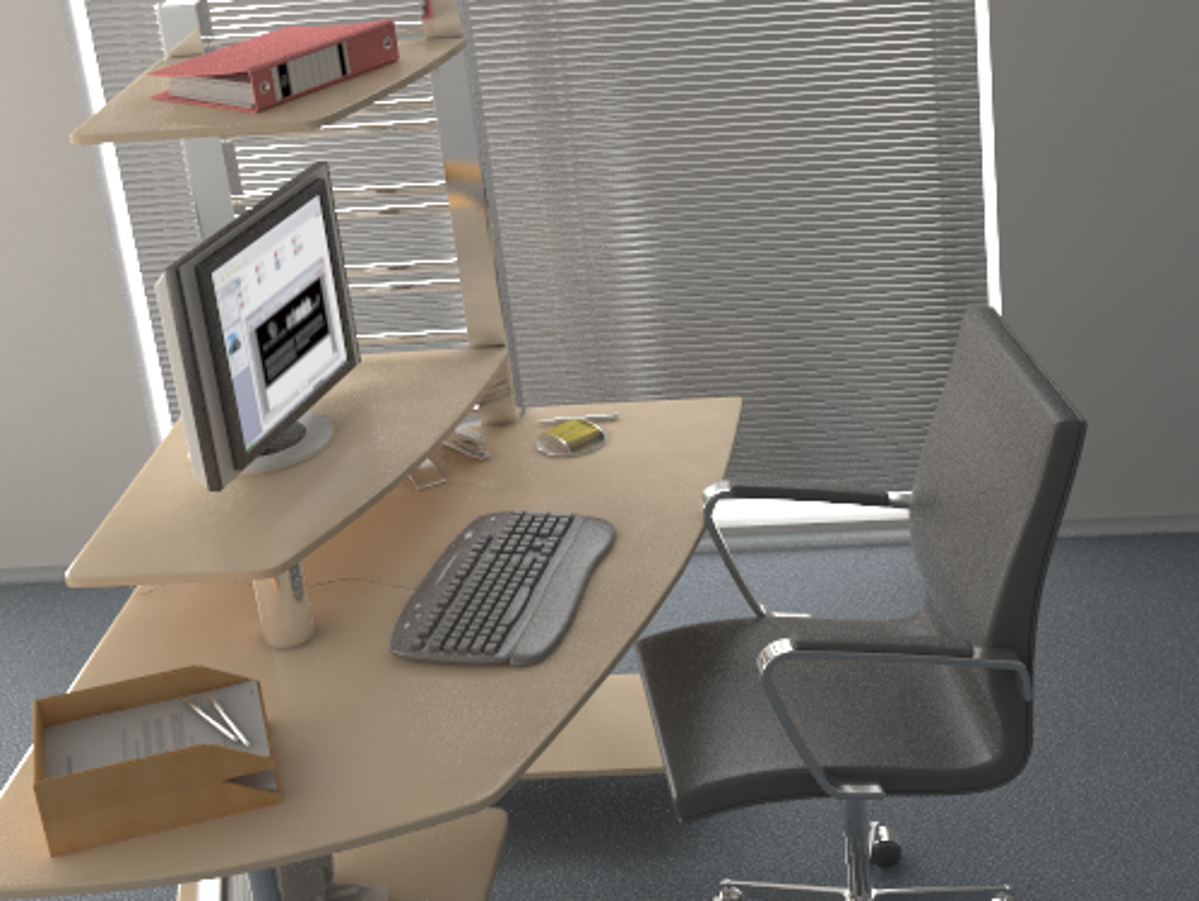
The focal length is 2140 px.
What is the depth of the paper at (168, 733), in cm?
293.9
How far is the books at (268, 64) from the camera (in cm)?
354.0
